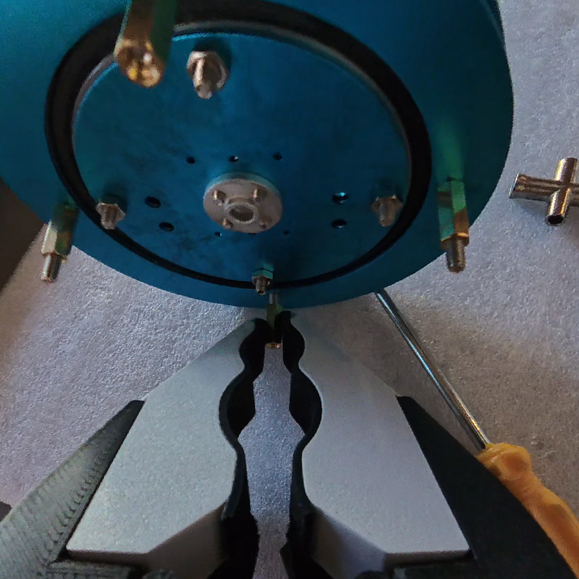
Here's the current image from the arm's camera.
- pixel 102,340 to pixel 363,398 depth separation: 7.2 cm.
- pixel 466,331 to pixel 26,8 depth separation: 7.0 cm.
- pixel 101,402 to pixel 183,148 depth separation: 6.2 cm.
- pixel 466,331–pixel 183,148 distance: 10.9 cm.
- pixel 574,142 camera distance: 17.4 cm.
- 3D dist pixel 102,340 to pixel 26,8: 11.8 cm.
